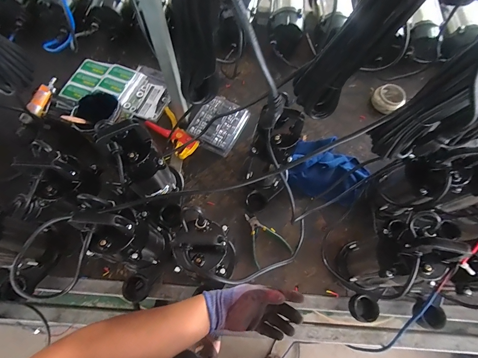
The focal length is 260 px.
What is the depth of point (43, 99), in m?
0.767
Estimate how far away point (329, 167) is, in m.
0.702
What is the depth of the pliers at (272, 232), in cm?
68.5
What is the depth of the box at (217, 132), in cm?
79.6
